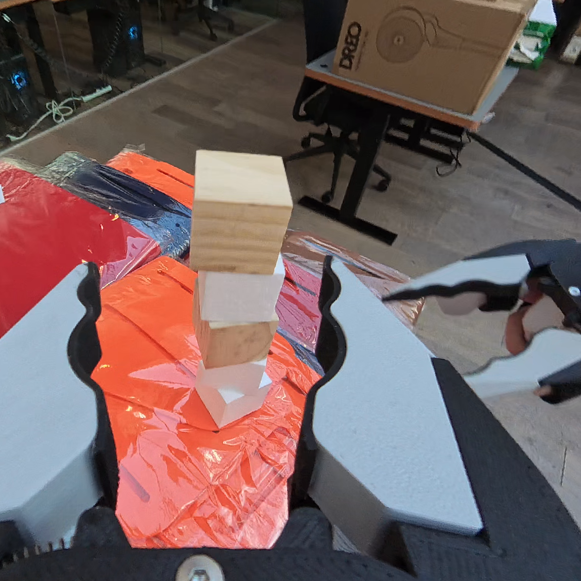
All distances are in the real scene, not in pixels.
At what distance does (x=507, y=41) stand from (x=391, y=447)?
1859mm

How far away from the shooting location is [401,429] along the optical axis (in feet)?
0.258

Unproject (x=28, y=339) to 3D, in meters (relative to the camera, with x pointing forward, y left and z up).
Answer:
(0.085, 0.061, -0.011)

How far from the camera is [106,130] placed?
8.695 feet

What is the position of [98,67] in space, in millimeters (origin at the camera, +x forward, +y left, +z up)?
(3153, 1603, 1852)

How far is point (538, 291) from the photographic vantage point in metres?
0.348

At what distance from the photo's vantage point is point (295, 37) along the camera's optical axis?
14.118 feet

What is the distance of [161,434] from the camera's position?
0.353 meters

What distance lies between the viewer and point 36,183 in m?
0.598

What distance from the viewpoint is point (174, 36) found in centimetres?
396.4

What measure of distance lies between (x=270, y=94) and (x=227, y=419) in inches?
134.75

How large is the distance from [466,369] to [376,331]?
188.2cm

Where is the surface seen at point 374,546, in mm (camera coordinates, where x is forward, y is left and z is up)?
(67, -12, -40)

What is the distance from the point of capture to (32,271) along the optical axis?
50.0 centimetres

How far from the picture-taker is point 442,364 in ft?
0.313

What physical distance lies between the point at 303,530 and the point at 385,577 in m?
0.012

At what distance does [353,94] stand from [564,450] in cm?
161.7
